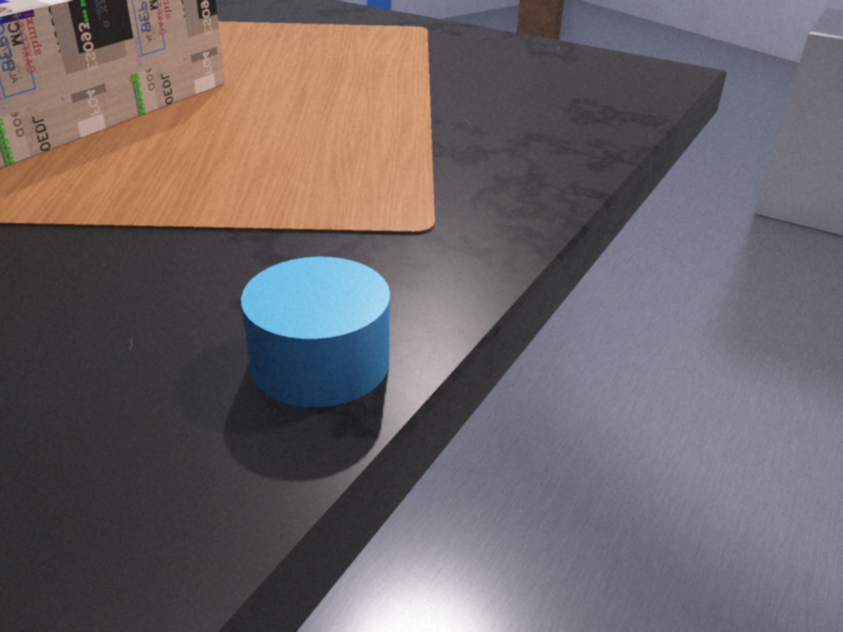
the cylinder width estimate (mm) ... 41
sensor-to-cylinder distance (mm) ... 213
